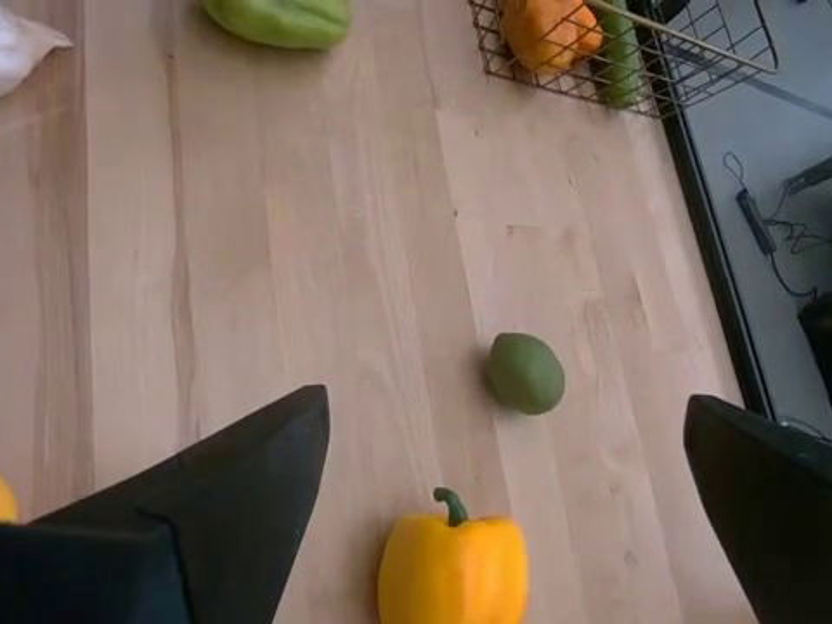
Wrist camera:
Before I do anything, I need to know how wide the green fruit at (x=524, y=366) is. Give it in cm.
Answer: 5.1 cm
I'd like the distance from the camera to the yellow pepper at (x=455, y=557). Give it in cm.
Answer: 27.7 cm
